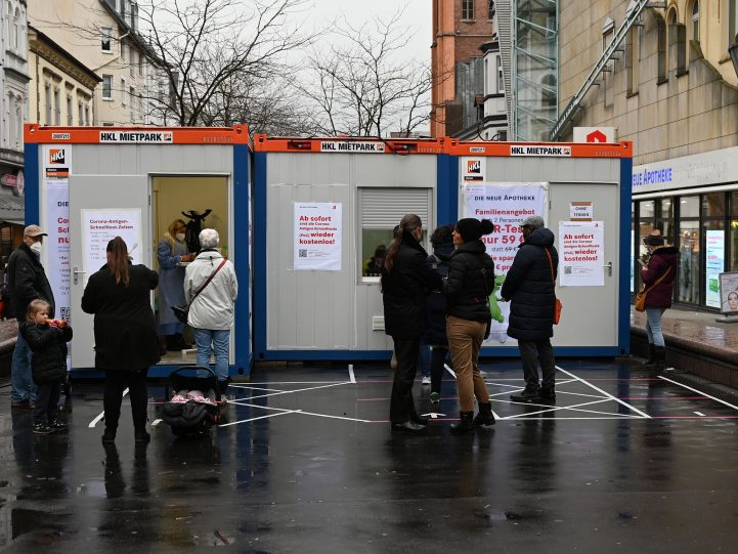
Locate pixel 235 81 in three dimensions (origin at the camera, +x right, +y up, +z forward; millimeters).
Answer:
(-3559, 5228, 28960)

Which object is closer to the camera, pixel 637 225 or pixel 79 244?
pixel 79 244

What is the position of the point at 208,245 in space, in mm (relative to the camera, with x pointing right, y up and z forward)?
(-1548, 306, 10434)

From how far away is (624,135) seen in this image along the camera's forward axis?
29.0 meters

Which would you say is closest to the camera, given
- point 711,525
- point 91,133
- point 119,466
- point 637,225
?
point 711,525

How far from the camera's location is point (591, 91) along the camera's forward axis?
32.7 metres

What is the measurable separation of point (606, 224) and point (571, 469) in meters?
6.68

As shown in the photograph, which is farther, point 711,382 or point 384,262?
point 711,382

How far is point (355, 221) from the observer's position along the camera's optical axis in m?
13.3

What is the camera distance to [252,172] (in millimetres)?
13247

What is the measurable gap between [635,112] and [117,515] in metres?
23.7

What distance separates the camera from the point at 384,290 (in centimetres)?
911

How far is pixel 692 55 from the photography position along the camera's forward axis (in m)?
23.0

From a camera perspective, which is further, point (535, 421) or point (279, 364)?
point (279, 364)

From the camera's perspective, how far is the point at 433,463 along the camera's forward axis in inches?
307

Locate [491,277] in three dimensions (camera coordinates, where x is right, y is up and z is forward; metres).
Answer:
(1.04, 0.00, 9.15)

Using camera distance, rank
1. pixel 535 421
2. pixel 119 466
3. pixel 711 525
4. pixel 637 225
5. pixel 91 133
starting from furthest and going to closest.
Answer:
pixel 637 225, pixel 91 133, pixel 535 421, pixel 119 466, pixel 711 525

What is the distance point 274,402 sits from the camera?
10.6 metres

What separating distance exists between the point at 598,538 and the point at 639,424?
3.67m

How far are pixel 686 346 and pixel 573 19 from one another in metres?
24.8

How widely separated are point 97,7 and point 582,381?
177 ft

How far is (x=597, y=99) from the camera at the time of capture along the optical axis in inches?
1264

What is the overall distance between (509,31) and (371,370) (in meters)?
32.5
